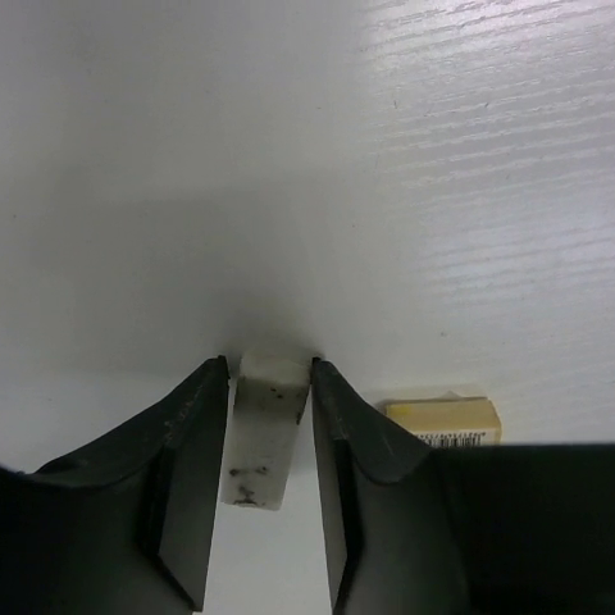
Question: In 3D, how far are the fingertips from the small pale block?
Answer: Roughly 1.7cm.

